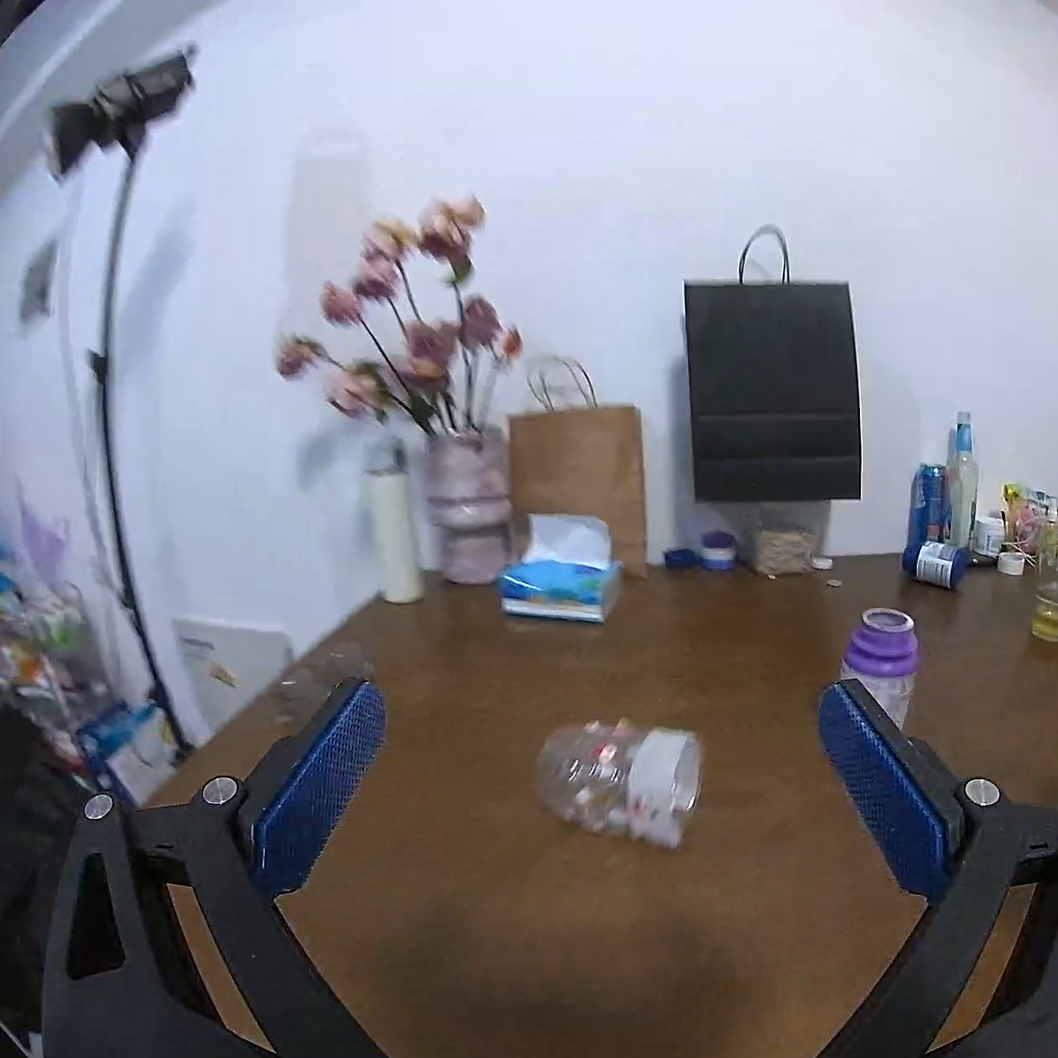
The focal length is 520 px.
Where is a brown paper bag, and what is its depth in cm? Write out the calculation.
Location: (583, 477)
Endpoints: (511, 496), (645, 489)
Size in pixels = sqrt((645 - 511)**2 + (496 - 489)**2) = 134 px
Actual size ~ 21.4 cm
Distance = focal length * actual size / size in pixels = 520 * 21.4 / 134 = 83.0 cm
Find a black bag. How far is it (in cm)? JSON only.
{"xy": [775, 389], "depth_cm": 68.5}
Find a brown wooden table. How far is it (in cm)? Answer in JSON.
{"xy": [604, 962], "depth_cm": 19.2}
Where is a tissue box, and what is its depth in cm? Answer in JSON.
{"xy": [558, 582], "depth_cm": 63.4}
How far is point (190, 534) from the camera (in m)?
0.926
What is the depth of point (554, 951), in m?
0.199
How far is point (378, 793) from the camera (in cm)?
32.0
